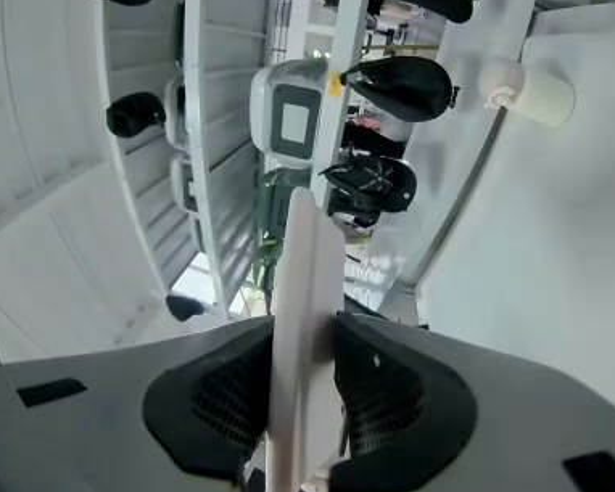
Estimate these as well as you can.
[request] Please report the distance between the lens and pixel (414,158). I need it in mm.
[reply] 955 mm
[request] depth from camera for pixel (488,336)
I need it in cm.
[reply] 34.9 cm
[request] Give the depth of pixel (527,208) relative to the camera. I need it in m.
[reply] 0.298 m
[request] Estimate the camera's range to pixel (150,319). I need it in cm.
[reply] 272.4 cm
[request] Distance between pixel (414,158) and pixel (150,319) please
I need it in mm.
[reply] 3240 mm
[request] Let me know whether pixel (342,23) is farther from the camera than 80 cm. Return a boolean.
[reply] false
